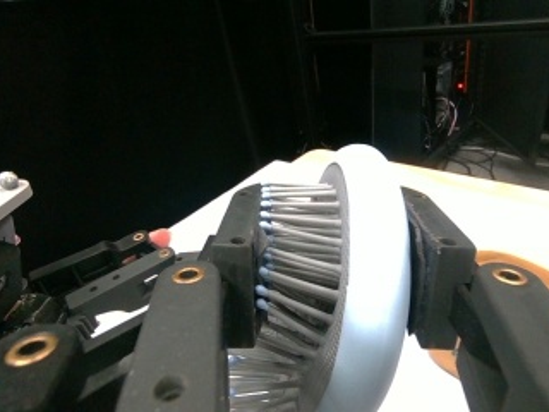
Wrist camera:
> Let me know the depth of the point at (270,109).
1.55 m
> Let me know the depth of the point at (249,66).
1.42 m
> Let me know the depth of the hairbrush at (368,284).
0.08 m
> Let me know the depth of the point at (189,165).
1.34 m
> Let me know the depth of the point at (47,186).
1.04 m
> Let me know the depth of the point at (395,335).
0.07 m
